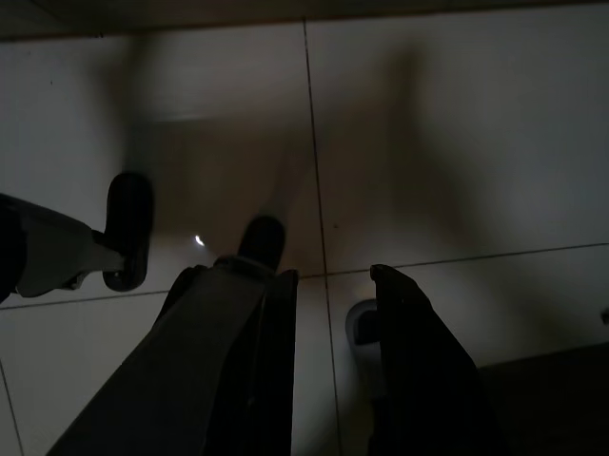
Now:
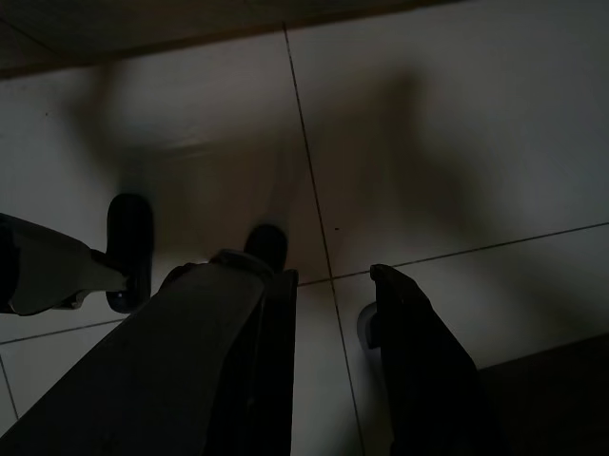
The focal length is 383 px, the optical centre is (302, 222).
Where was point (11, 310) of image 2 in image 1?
[16, 292]
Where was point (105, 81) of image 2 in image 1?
[114, 55]
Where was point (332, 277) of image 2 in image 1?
[326, 274]
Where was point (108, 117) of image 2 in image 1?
[115, 92]
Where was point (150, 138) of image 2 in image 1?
[157, 118]
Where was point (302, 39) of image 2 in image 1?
[320, 32]
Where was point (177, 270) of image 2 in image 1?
[187, 272]
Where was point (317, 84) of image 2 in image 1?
[331, 79]
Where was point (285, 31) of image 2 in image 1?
[305, 22]
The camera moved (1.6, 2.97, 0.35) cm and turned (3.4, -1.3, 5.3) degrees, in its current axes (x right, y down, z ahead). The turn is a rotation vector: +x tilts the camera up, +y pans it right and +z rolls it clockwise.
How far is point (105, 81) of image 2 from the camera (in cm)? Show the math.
Match in image 1: (114, 55)
Lens distortion: small
Without the rotation = (114, 55) rotated by (-3.4, 1.3, -5.3) degrees = (116, 100)
Disparity in y = 100 - 81 = 19 px
Pixels from centre = 100 - 222 = -122 px
Depth = (focal length * move down - pixels from centre * move ahead) / disparity = (383 * 2.97 - (-122) * 0.35) / 19 = (1137.51 - (-42.7)) / 19 = 1180.21 / 19 = 62.1 cm
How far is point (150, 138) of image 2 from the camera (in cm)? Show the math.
Match in image 1: (157, 118)
Lens distortion: small
Without the rotation = (157, 118) rotated by (-3.4, 1.3, -5.3) degrees = (161, 156)
Disparity in y = 156 - 138 = 18 px
Pixels from centre = 156 - 222 = -66 px
Depth = (focal length * move down - pixels from centre * move ahead) / disparity = (383 * 2.97 - (-66) * 0.35) / 18 = (1137.51 - (-23.1)) / 18 = 1160.61 / 18 = 64.5 cm
